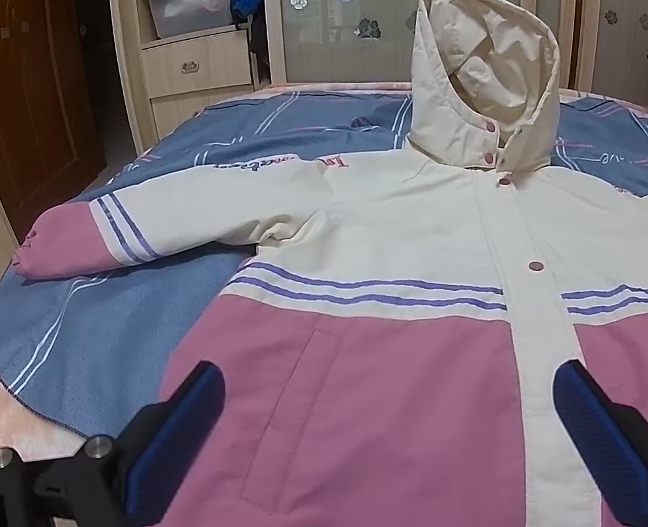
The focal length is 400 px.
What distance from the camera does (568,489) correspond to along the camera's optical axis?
19.1 cm

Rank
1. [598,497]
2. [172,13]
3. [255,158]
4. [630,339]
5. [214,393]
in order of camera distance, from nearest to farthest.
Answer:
[214,393]
[598,497]
[630,339]
[255,158]
[172,13]

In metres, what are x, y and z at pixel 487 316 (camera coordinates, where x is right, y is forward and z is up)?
(0.130, 0.302, -0.043)

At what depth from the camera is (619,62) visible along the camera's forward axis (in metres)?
0.927

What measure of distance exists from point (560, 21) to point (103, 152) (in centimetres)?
251.1

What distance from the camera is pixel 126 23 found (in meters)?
1.126

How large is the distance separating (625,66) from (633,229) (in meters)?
1.040

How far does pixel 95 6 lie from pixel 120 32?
1934 millimetres

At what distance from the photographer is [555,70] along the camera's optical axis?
0.445 meters

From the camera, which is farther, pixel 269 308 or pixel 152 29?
pixel 152 29

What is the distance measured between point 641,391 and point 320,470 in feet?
0.787

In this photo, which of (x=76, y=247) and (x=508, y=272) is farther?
(x=76, y=247)

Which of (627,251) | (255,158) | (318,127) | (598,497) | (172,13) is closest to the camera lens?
(598,497)

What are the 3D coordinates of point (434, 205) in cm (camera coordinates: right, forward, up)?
(12.9, 45.4, 6.8)

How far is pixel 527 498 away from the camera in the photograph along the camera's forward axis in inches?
7.61

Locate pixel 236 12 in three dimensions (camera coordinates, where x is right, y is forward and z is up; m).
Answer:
(-0.313, 1.087, 0.796)

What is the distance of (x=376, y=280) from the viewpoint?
34.9 centimetres

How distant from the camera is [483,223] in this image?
0.422 meters

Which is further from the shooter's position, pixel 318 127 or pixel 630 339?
pixel 318 127

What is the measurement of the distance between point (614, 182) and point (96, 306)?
0.725 meters

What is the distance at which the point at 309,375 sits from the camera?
27.2 centimetres

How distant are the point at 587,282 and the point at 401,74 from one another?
3.326ft

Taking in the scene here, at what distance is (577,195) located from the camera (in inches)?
17.85
